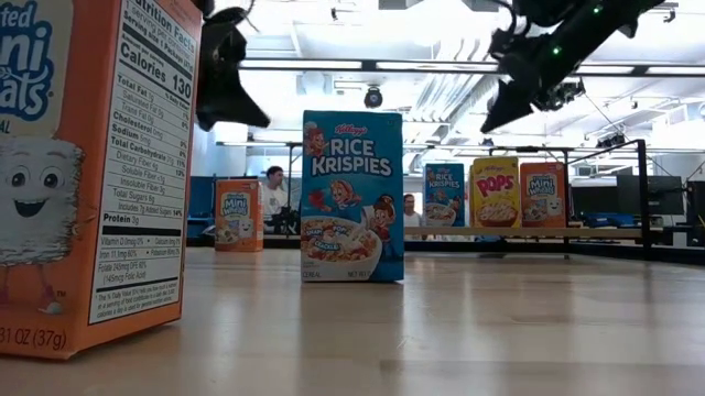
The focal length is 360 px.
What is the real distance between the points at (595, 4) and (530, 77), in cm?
13.3
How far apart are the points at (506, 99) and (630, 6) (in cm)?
17.6
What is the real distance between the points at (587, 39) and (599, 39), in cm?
1.6
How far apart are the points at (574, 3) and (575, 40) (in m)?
0.065
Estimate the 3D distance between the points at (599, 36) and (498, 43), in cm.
11.9
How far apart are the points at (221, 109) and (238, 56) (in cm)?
10.2
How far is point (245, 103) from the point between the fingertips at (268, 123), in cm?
3.8
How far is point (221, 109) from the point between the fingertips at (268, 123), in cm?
6.0
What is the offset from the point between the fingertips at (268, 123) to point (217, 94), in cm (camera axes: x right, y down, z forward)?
-5.1, -2.7, -4.4
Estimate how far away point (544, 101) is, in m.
0.548
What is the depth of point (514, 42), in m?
0.480
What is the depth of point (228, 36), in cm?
38.5
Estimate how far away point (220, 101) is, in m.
0.439
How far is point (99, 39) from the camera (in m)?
0.418
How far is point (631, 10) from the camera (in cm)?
43.6
